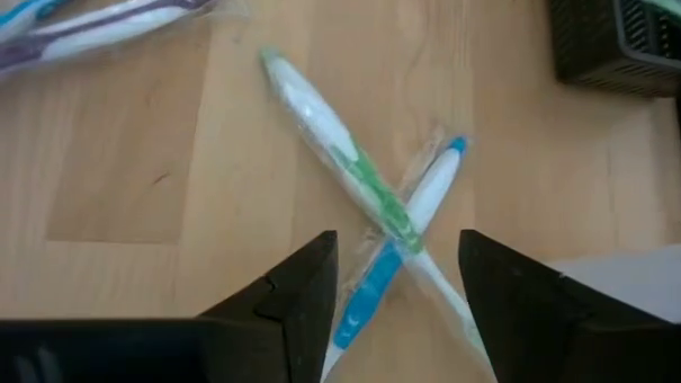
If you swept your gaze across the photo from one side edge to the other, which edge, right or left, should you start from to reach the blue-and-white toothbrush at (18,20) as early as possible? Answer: left
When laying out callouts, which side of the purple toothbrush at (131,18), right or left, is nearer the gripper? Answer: right
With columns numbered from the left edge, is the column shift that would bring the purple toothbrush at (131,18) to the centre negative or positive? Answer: positive
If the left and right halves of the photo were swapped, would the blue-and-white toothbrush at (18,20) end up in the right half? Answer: yes
